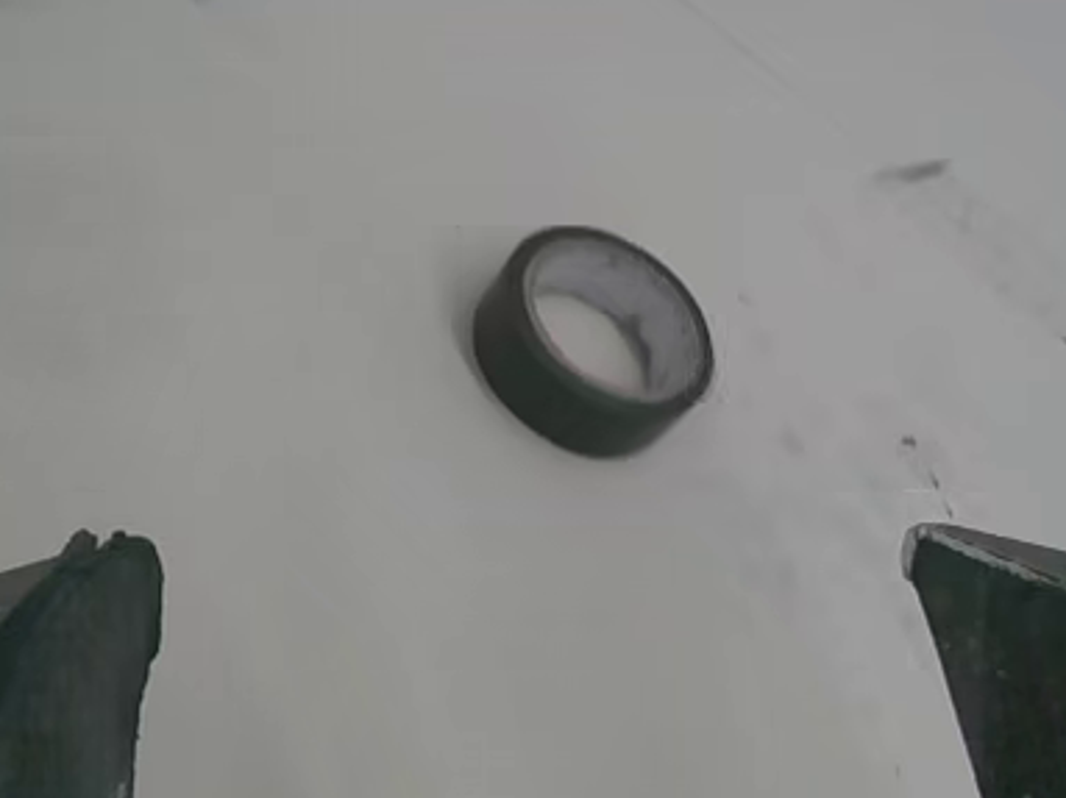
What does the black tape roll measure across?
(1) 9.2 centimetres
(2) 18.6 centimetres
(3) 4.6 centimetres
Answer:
3
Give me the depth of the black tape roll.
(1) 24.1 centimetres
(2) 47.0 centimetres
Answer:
1
